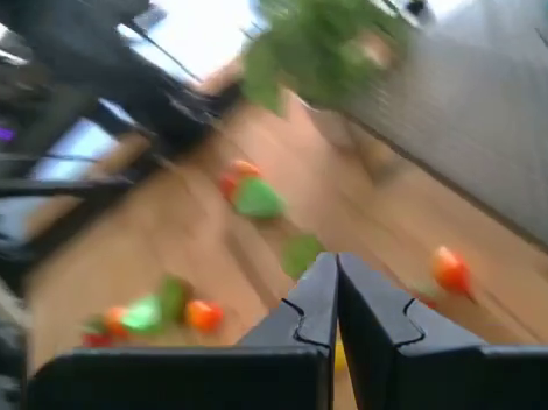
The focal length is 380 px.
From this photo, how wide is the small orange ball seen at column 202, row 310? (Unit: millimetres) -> 41 millimetres
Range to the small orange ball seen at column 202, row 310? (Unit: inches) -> 16.8 inches
